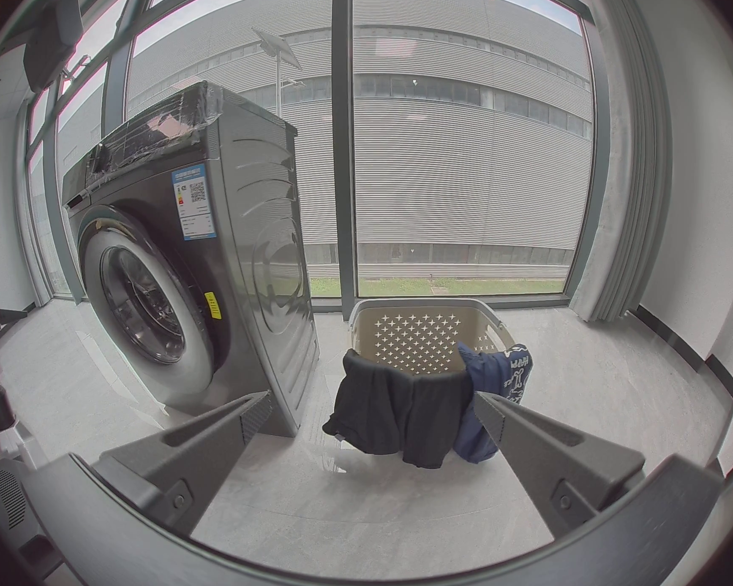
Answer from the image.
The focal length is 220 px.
- What is the depth value of the surface at (424, 430)?
- 424 millimeters.
- Order the black garment at (400, 413) and the surface at (167, 326) by distance to the camera: which is closest?
- The black garment at (400, 413).
- Which is at a greater distance from the camera, the surface at (196, 240) or the basket at (421, 307)?
- The basket at (421, 307).
- What's the range from the camera to the blue garment at (489, 383)?
- 368 millimeters.
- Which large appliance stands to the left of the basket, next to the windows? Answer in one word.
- Washer
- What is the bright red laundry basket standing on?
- The basket is beige, not red; it's on the floor.
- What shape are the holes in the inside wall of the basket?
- Small crosses or stars
